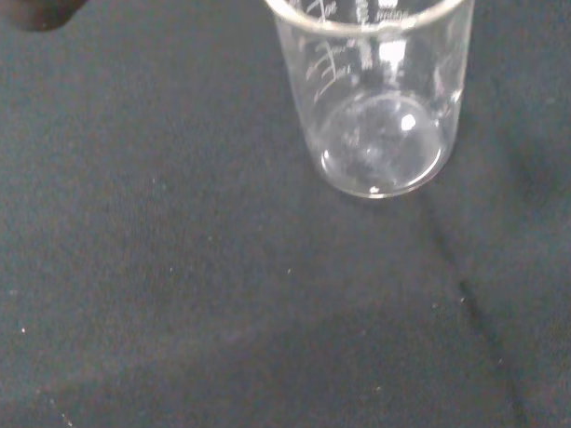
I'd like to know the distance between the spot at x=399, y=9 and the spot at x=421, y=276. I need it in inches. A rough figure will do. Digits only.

4

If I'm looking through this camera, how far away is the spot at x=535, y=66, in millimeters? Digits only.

259

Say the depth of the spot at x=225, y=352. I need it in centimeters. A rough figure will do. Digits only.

22

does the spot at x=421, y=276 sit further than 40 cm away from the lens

No.

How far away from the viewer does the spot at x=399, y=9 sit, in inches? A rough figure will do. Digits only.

9

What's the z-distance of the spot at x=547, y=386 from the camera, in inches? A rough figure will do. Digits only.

8

